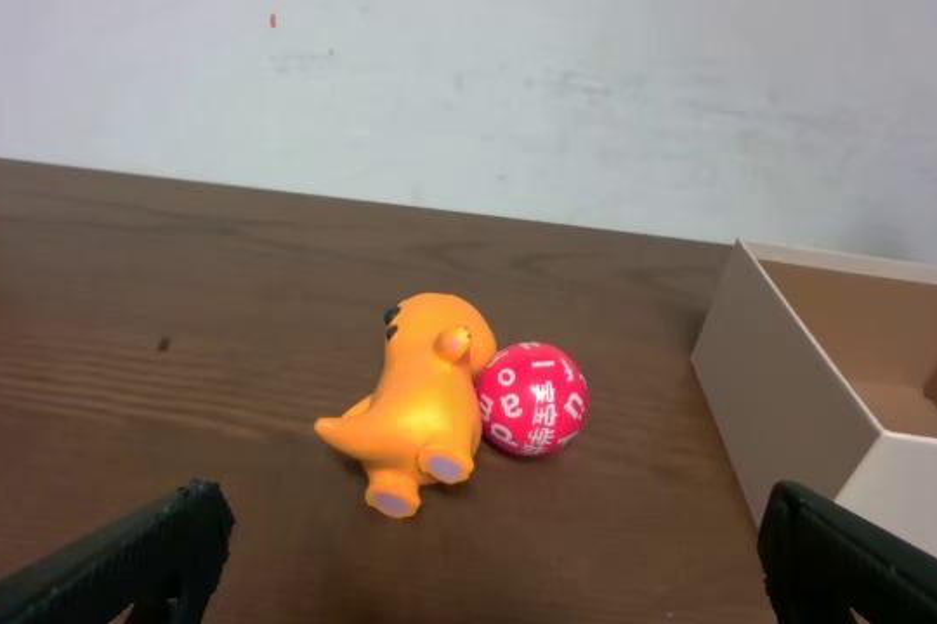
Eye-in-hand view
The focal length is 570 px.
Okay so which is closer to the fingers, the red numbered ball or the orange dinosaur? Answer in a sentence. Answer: It would be the orange dinosaur.
